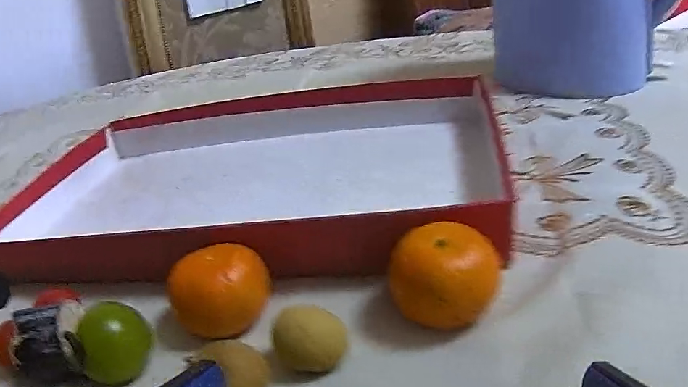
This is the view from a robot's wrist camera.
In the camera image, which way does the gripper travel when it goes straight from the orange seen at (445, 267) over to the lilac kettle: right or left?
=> Right
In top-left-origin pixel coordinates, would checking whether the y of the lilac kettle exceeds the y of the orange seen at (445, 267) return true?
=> No
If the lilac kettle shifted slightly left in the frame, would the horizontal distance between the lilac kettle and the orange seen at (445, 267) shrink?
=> Yes
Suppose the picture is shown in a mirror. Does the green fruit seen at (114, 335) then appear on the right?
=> Yes
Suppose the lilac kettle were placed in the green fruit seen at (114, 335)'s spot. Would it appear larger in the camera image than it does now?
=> Yes
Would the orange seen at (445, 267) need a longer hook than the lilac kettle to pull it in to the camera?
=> No
